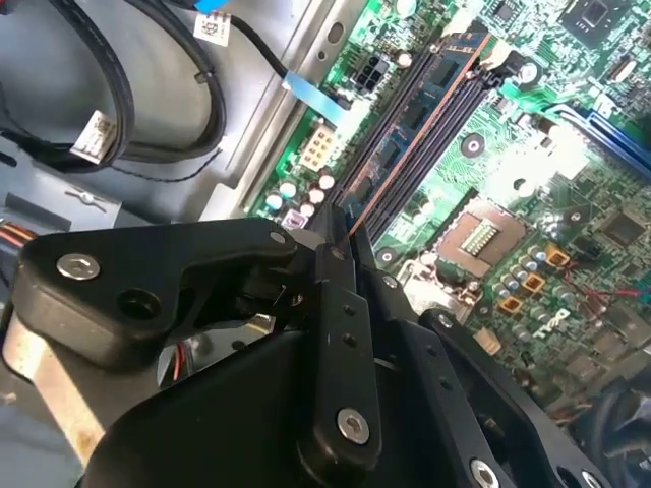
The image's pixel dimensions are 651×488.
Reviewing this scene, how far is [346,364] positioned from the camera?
0.074 m

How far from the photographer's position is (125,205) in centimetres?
22.4

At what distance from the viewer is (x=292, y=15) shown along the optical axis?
185 millimetres

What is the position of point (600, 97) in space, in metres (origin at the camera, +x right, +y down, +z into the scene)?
(0.131, -0.070, 0.189)

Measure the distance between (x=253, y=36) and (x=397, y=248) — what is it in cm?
12.9

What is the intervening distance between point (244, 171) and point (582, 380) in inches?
10.10

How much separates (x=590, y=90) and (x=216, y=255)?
19.4 centimetres

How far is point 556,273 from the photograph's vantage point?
0.236 metres

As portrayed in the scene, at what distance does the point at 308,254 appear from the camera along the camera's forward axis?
0.121 metres

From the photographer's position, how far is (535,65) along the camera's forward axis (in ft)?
0.597

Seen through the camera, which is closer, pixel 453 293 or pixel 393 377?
pixel 393 377

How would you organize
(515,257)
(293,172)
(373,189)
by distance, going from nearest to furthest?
(373,189) → (293,172) → (515,257)

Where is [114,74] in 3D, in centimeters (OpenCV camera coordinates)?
(-9.0, -7.2, 17.1)

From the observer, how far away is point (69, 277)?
6.6 cm

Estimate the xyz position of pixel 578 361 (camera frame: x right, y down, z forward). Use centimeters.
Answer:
(16.8, 7.8, 26.3)

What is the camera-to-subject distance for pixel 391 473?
0.064m

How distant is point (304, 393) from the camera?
0.070m

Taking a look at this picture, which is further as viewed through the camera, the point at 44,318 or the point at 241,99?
the point at 241,99

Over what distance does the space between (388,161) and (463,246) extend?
0.096 meters

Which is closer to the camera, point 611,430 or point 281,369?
point 281,369

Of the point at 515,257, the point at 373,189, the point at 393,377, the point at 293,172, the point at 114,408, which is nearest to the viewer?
the point at 114,408

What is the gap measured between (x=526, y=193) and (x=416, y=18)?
0.104 meters

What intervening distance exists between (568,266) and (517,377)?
87mm
